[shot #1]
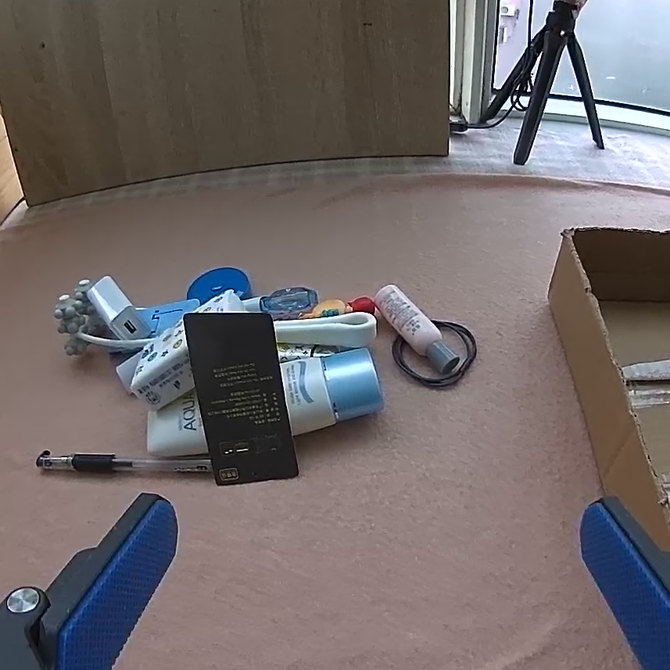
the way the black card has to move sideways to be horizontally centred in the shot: right.
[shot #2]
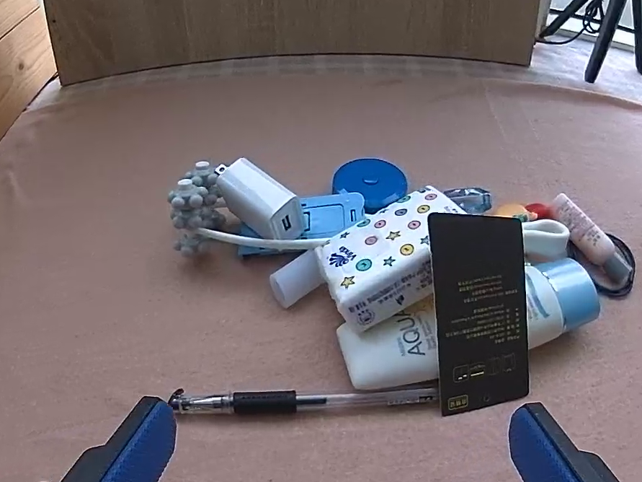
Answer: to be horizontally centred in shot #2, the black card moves left.
